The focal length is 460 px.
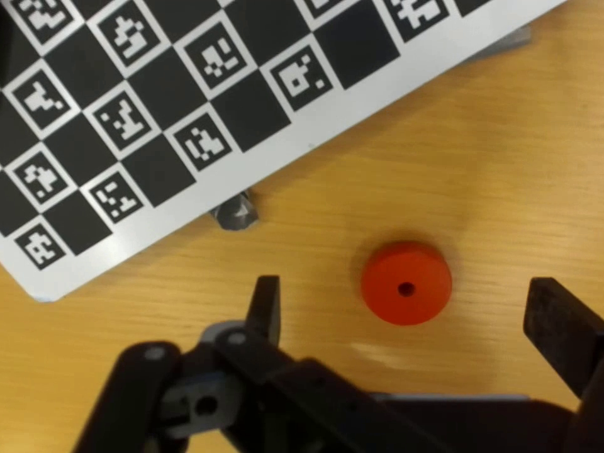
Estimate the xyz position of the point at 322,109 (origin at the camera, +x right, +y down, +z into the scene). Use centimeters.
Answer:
(0.7, -3.8, 15.0)

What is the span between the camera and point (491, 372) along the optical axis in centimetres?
21.5

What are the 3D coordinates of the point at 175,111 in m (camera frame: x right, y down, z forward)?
(-0.042, -0.038, 0.156)

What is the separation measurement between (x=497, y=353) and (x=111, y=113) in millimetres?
190

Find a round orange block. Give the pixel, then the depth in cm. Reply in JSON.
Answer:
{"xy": [407, 279], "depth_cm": 18.5}

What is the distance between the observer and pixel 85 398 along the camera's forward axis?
0.242m

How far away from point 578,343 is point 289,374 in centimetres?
8.6

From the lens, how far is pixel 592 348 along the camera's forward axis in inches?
4.77

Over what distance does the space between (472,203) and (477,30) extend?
68mm

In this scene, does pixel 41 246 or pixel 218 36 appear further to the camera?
pixel 41 246

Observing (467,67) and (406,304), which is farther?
(406,304)

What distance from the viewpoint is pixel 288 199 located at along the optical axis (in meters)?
0.186

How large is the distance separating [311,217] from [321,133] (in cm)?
4.5

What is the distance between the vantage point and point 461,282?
0.642ft

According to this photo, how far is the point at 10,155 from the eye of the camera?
16.9 cm

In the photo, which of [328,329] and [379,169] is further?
[328,329]

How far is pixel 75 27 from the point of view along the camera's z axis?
5.91 inches

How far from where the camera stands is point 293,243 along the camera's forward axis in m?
0.194
